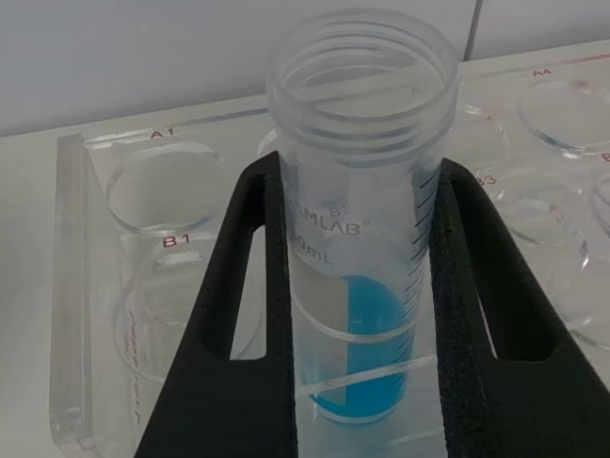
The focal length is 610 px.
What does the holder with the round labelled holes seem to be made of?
It seems to be made of clear plastic, possibly acrylic.
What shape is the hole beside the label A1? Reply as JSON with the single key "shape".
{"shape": "round"}
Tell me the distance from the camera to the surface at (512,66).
31.2 centimeters.
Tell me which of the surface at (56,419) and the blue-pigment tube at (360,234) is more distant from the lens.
The surface at (56,419).
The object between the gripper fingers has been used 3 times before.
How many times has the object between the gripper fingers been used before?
3 times
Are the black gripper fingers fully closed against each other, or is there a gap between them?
Open, with a gap between them
